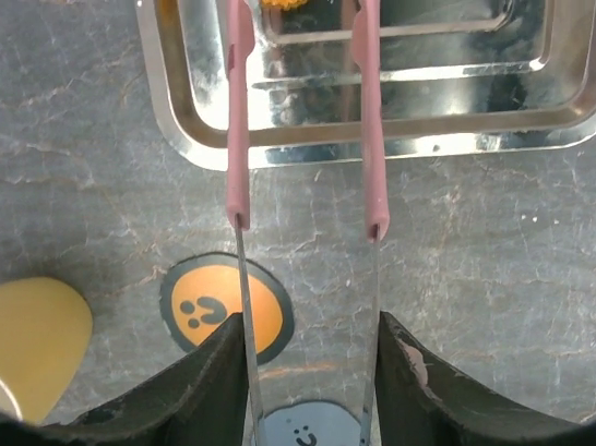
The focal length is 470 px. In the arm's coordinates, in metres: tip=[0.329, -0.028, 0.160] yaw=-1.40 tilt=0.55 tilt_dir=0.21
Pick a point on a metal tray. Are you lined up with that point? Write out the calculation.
Metal tray: pixel (498, 65)
Where the gripper would land: (319, 214)
Error right in the image: about 0.099 m
Error up in the image: about 0.083 m
Image right, in the arm's axes = (cos(yaw), sin(yaw)) = (cos(-1.40), sin(-1.40)) = (0.170, -0.985)
Image up, in the arm's axes = (-sin(yaw), cos(yaw)) = (0.985, 0.170)
Move = error right * image right + error up * image up = 0.099 * (0.170, -0.985) + 0.083 * (0.985, 0.170) = (0.099, -0.083) m
New position = tip + move = (0.329, -0.028) + (0.099, -0.083) = (0.428, -0.111) m
Distance to move = sqrt(0.099^2 + (-0.083)^2) = 0.129 m
Lined up (within 0.02 m)? 0.129 >= 0.02, so no
